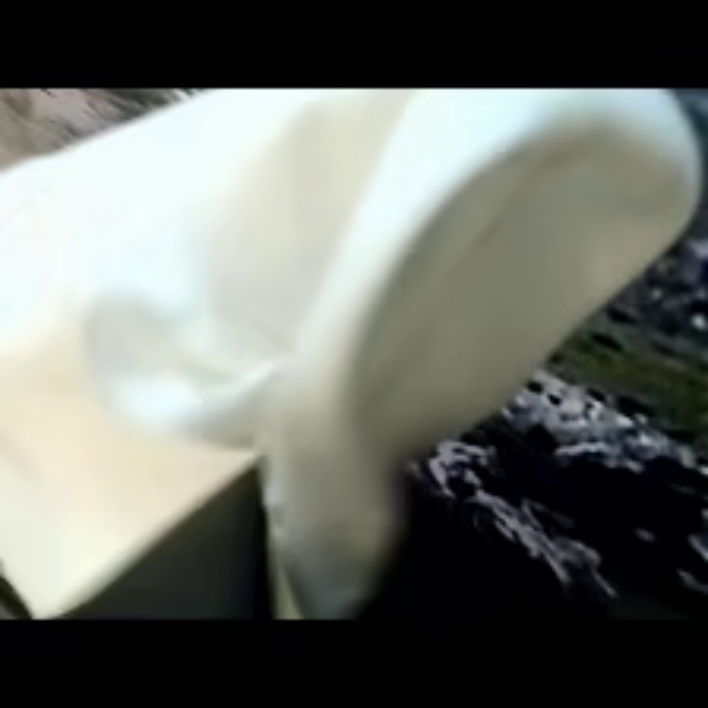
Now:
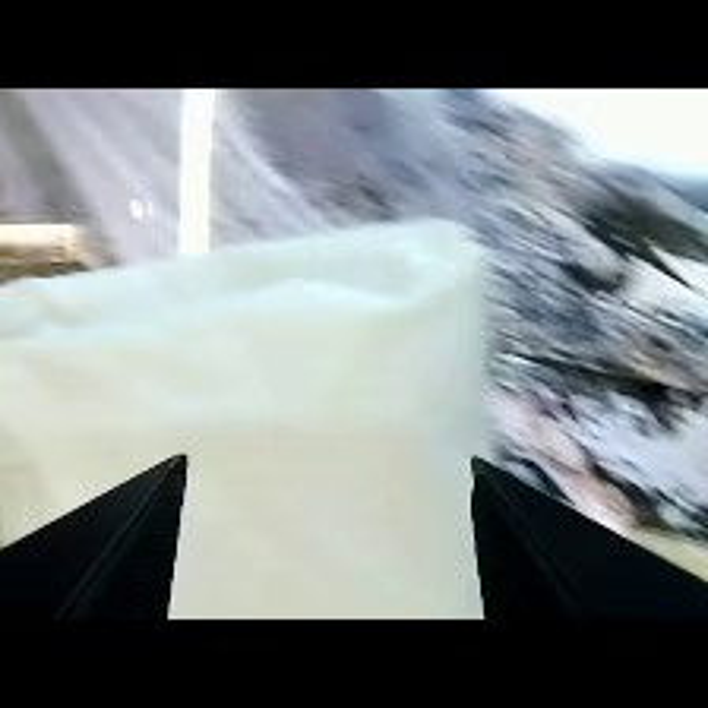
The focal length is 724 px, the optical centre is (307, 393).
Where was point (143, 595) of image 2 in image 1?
on the gripper
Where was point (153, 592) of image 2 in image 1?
on the gripper
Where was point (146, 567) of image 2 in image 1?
on the gripper
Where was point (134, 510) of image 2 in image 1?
on the gripper
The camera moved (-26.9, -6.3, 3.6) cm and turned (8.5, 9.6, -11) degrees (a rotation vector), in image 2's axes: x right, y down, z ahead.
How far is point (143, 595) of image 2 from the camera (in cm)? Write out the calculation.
Same point in image 1: it moves with the camera, so can't triangulate
Depth ≈ 14.4 cm
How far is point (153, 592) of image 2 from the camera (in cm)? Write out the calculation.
Same point in image 1: it moves with the camera, so can't triangulate
Depth ≈ 14.8 cm
